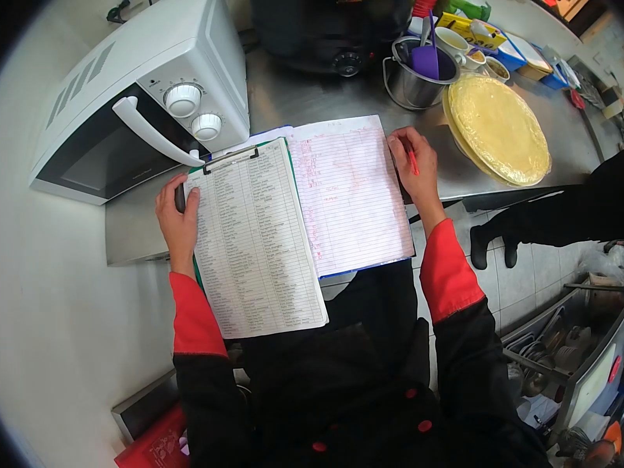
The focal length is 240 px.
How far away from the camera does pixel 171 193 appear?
37.2 cm

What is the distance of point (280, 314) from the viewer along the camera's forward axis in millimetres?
395

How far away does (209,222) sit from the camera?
41.0 cm

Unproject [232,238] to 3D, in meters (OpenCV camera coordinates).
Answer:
(-0.139, 0.007, 0.403)

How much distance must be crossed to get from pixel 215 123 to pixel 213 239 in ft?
0.666

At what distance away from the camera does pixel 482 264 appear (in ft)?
3.668

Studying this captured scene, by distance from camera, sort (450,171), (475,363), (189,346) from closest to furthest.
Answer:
(475,363) < (189,346) < (450,171)

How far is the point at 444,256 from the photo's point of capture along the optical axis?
323mm

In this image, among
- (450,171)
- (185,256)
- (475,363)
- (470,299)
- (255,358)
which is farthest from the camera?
(255,358)

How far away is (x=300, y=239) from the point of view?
0.389 m

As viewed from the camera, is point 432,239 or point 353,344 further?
point 353,344

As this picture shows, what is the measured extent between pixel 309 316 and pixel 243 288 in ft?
0.408

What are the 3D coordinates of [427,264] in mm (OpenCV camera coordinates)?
(189, 49, 358)

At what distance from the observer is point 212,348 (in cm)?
33.0

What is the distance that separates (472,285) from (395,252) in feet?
0.472

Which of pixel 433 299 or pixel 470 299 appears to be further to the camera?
pixel 433 299

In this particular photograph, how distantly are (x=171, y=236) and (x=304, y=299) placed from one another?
258mm

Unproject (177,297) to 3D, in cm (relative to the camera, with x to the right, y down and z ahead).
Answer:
(-23.4, 10.6, 35.8)

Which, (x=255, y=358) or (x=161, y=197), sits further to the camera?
(x=255, y=358)

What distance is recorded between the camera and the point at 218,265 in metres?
0.407

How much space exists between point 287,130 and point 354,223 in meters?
0.206

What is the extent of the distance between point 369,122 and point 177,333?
514 mm

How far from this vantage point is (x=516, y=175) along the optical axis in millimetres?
276
